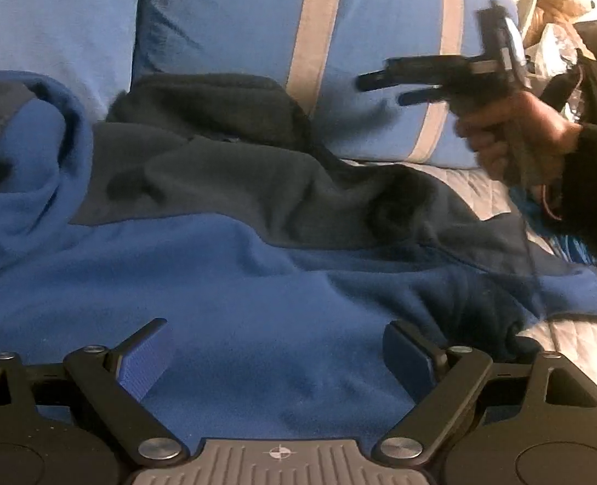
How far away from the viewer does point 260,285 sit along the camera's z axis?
0.28 m

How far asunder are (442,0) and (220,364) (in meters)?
0.53

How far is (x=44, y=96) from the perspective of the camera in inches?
9.82

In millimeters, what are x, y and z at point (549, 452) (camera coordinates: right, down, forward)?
(44, 36, 54)

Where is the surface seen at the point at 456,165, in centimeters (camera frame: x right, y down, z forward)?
(26.0, -12.6, 62.5)

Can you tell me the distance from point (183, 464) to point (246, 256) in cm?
25.8

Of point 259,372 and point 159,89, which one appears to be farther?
point 159,89

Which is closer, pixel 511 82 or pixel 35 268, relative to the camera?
pixel 35 268

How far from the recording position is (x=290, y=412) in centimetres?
24.0

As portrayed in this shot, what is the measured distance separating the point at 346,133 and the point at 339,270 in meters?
0.24

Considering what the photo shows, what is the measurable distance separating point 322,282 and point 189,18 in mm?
293

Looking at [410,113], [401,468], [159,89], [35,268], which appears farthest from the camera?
[410,113]

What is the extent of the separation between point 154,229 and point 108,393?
22.3cm

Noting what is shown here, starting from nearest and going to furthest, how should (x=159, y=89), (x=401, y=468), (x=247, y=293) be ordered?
(x=401, y=468) → (x=247, y=293) → (x=159, y=89)

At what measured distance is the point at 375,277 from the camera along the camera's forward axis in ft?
1.06

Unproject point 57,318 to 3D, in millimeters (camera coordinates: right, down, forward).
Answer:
(-142, 45, 209)

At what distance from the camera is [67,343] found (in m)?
0.20

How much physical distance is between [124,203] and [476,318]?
1.005 ft

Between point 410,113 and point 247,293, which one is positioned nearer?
point 247,293

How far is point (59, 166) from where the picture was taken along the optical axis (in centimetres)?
24.5

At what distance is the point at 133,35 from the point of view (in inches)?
14.10

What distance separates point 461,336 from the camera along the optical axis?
32.2cm

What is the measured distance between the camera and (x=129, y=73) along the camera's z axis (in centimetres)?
36.9
